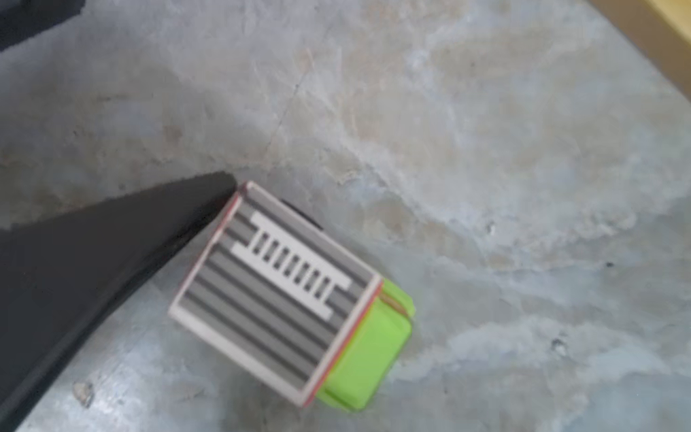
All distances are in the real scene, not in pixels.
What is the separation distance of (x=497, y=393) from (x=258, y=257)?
3.16 inches

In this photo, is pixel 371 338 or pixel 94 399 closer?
pixel 371 338

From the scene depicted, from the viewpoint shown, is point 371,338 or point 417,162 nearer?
point 371,338

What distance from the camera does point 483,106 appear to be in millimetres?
126

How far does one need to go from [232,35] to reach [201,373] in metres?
0.08

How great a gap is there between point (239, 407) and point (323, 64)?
8.4 centimetres

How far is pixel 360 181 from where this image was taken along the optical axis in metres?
0.12

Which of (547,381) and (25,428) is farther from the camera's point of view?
(547,381)

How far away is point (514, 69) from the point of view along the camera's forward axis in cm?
12.8

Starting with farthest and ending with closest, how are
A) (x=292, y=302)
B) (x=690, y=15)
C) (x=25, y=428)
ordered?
(x=690, y=15), (x=25, y=428), (x=292, y=302)

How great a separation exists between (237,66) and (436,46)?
2.02 inches

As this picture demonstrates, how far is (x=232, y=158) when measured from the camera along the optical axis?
0.11 m

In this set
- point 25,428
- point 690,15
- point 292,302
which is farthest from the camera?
point 690,15

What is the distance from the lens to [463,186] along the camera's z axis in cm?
12.5

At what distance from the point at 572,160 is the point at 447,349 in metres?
0.06

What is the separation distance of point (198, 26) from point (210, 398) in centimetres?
8.8

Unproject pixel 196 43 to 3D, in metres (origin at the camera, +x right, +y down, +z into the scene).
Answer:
(-0.038, -0.041, 0.111)

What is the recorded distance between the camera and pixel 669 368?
135 millimetres

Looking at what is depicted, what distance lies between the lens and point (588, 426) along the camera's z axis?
0.430ft

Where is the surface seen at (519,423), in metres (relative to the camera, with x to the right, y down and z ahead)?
(0.043, 0.050, 0.127)

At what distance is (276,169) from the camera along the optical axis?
115mm

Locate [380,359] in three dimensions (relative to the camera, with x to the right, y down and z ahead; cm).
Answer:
(0.6, 2.5, 8.7)

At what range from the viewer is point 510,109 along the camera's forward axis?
0.13 meters
